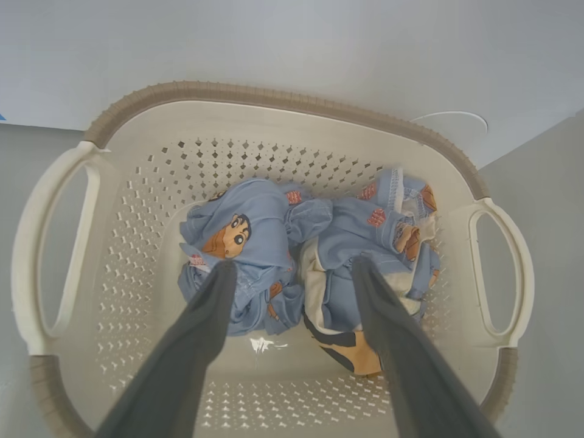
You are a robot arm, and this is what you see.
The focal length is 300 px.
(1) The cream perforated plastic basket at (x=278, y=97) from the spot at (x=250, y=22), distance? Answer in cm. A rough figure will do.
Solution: 5 cm
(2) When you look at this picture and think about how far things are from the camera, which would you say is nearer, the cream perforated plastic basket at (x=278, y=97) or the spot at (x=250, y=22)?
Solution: the spot at (x=250, y=22)
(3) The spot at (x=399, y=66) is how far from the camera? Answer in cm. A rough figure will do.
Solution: 22 cm
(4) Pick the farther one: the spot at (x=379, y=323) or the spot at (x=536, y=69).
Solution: the spot at (x=536, y=69)
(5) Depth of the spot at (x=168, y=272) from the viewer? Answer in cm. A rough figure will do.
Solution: 28 cm
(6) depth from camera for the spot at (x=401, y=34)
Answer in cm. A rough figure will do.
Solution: 20 cm
